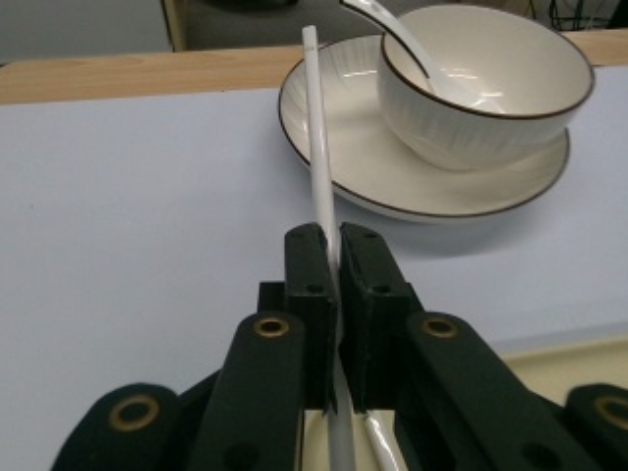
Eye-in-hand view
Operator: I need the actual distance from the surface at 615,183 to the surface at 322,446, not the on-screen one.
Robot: 251 mm
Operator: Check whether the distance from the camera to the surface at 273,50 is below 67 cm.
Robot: yes
